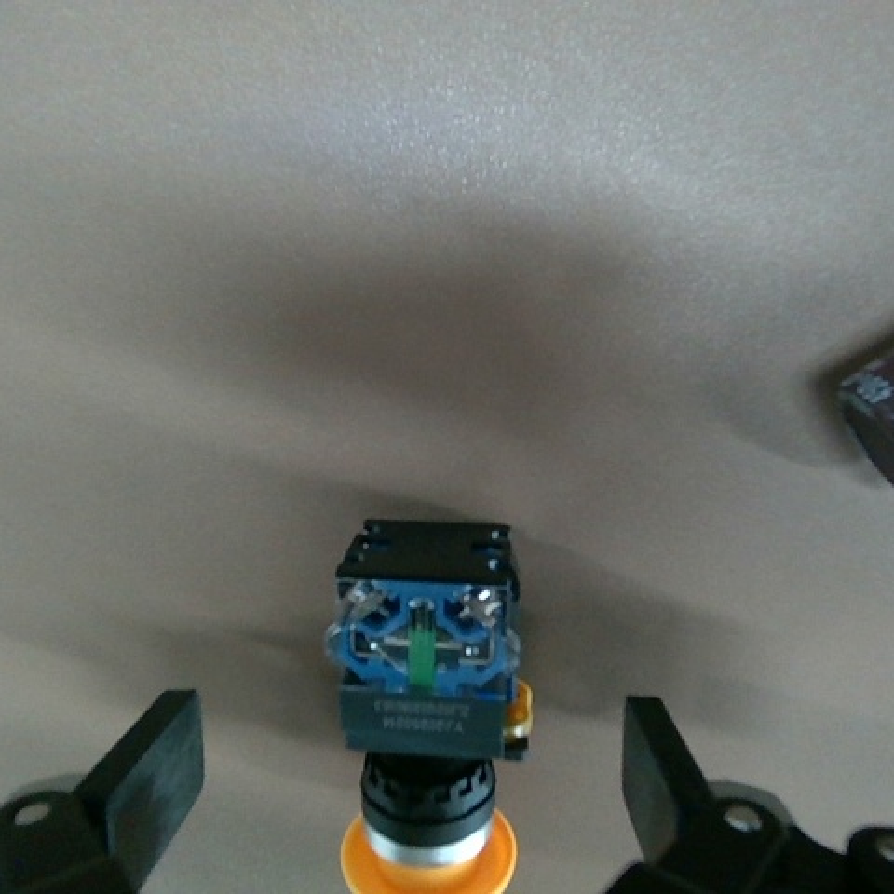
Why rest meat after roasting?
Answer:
Resting helps the meat keep more of its juices when it's cut.
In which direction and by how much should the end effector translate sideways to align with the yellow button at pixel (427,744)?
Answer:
0.3 centimetres right
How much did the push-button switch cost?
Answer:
Can't tell from the photo.
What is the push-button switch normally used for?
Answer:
Controlling an electrical circuit.
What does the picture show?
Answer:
A push-button switch with a blue and black body and an orange-yellow end lies on a plain greyish surface between two black gripper fingers, with part of a dark object at the right edge.
